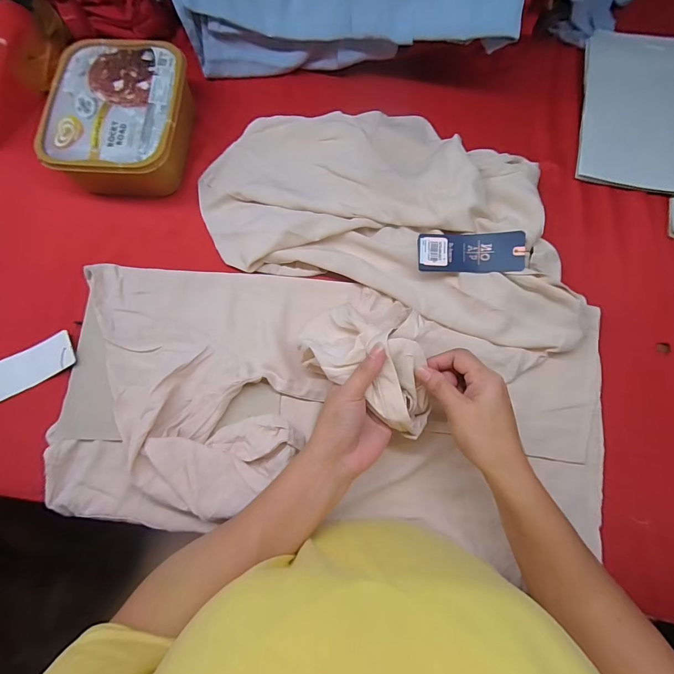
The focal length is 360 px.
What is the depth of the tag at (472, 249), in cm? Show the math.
Edge pixels: (417, 255), (527, 251)
Real size ~ 13.0 cm
Apparent size = sqrt((527 - 417)**2 + (255 - 251)**2) = 110 px
Depth = focal length * real size / apparent size = 360 * 13.0 / 110 = 42.5 cm
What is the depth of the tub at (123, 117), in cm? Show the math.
Edge pixels: (39, 122), (193, 121)
Real size ~ 20.9 cm
Apparent size = sqrt((193 - 39)**2 + (122 - 121)**2) = 154 px
Depth = focal length * real size / apparent size = 360 * 20.9 / 154 = 48.9 cm
